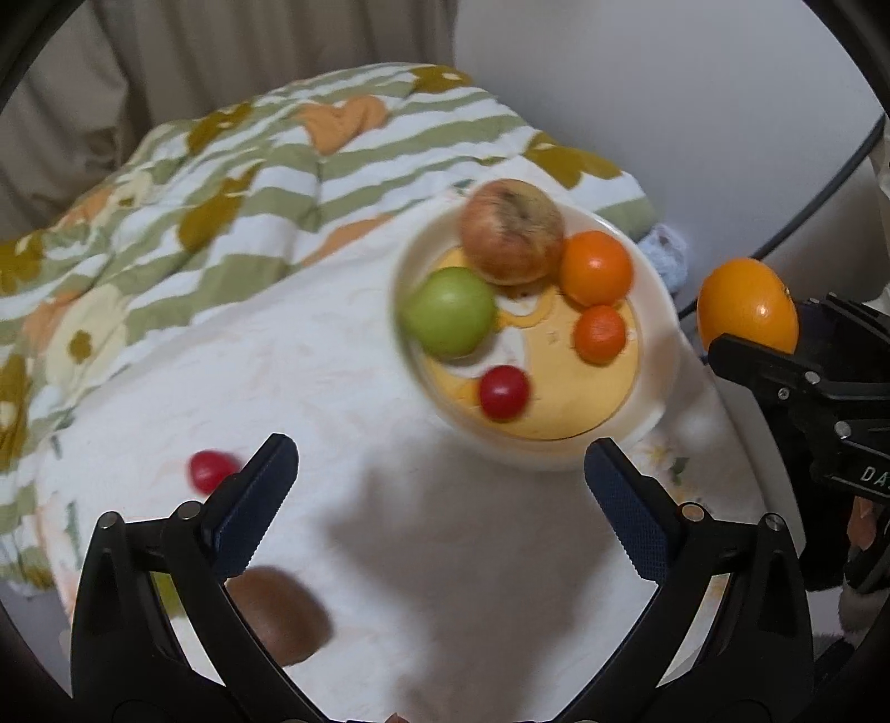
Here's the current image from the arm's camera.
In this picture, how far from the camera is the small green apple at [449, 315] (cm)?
Depth: 17.6 centimeters.
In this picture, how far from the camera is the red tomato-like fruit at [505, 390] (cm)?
Depth: 17.9 centimeters.
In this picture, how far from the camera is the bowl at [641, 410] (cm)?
Depth: 18.0 centimeters.
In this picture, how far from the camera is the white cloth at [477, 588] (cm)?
Depth: 15.7 centimeters.
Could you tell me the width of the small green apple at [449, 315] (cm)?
Around 4.8 centimeters, I'd say.
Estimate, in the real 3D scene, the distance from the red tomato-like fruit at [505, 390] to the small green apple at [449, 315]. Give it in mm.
Roughly 49 millimeters.
